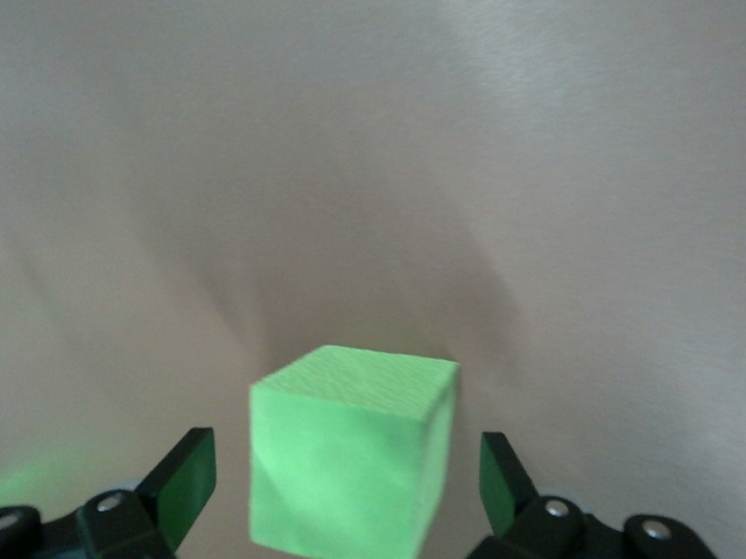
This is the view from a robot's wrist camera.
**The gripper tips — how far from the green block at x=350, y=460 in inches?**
0.7

